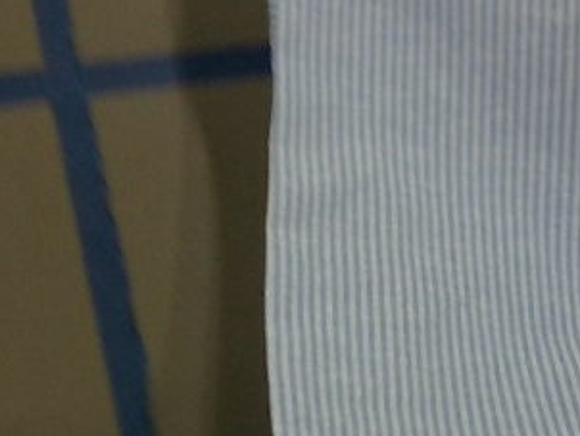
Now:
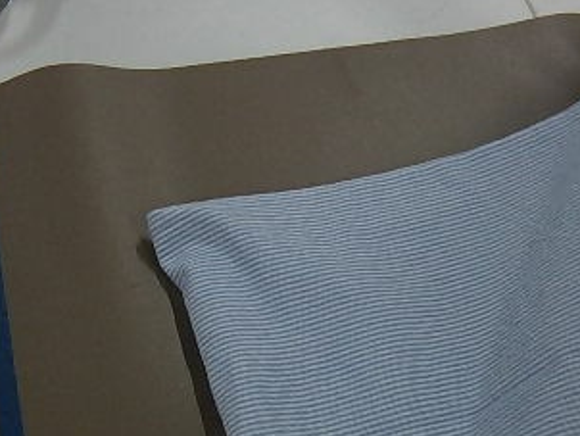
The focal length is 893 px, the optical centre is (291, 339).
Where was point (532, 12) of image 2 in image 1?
out of view
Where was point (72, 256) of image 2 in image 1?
out of view
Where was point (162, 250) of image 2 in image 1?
out of view
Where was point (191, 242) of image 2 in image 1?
out of view
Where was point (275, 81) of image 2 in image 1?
out of view
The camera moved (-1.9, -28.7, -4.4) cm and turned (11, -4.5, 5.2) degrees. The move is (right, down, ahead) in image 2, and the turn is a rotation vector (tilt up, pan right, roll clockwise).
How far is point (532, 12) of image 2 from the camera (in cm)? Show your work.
In image 1: out of view, so can't triangulate
Depth ~ 68.2 cm
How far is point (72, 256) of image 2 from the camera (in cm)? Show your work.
In image 1: out of view, so can't triangulate
Depth ~ 41.4 cm
